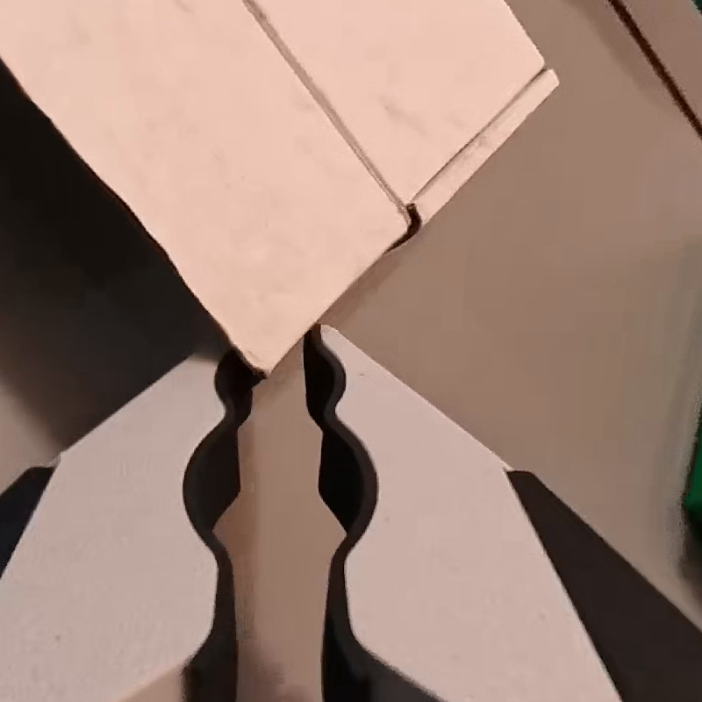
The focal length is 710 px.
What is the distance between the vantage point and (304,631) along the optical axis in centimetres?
15.7

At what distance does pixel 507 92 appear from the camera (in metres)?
0.183

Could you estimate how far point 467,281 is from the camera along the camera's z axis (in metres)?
0.253

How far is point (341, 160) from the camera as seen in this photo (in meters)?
0.136
